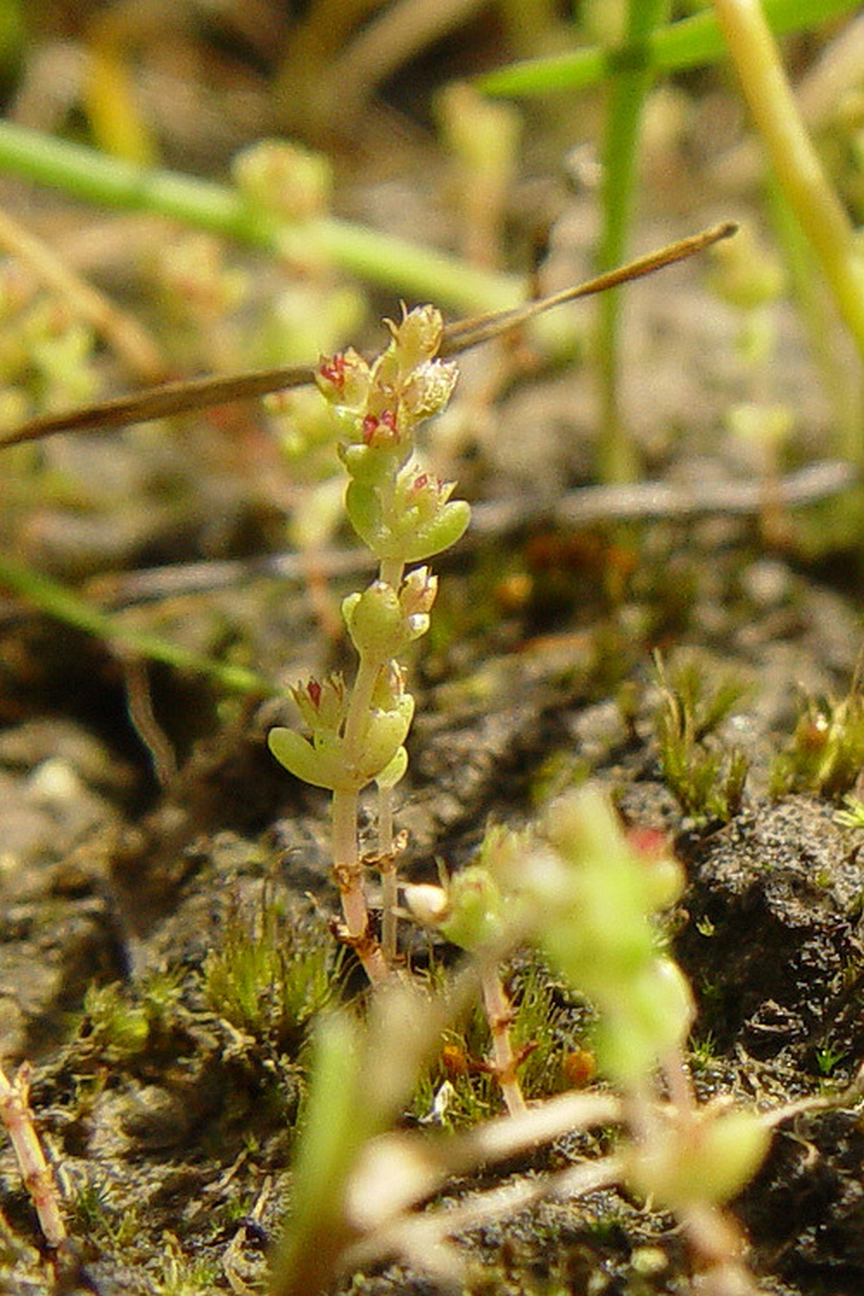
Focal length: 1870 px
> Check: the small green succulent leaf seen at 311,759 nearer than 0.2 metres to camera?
yes
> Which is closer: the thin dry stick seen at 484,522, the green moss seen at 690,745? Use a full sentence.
Between the thin dry stick seen at 484,522 and the green moss seen at 690,745, the one more in the foreground is the green moss.
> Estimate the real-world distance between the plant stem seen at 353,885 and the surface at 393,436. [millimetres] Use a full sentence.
The plant stem seen at 353,885 and the surface at 393,436 sit about 18 millimetres from each other.
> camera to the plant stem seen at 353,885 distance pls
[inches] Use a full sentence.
Along the camera's viewing axis, the plant stem seen at 353,885 is 3.0 inches out.
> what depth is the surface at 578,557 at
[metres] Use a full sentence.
The estimated depth of the surface at 578,557 from the camera is 0.107 metres.
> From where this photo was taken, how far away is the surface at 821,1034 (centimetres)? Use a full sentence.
The distance between the lens and the surface at 821,1034 is 7.5 centimetres.
